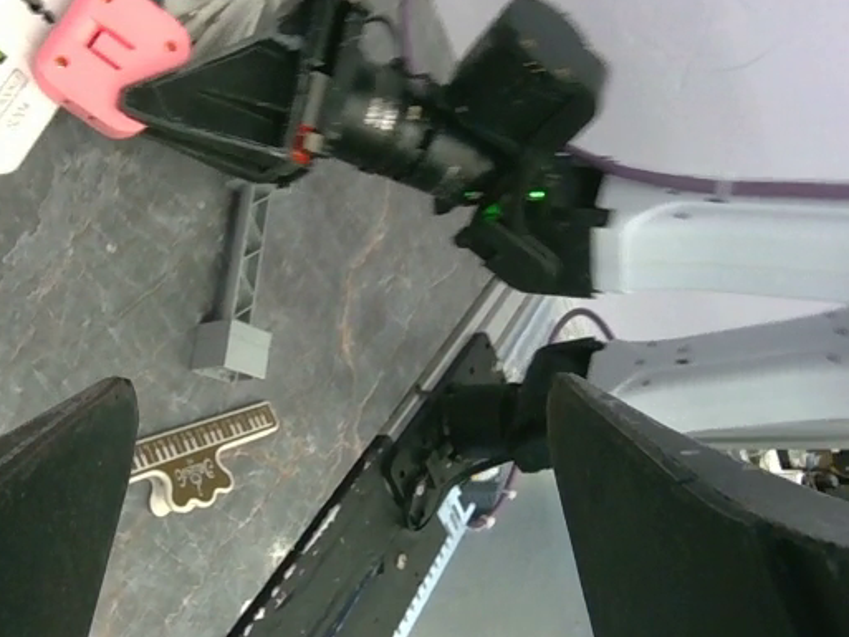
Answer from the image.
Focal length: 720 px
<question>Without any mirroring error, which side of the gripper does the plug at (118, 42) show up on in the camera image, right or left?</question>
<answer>left</answer>
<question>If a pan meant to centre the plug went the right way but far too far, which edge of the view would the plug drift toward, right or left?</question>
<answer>right</answer>
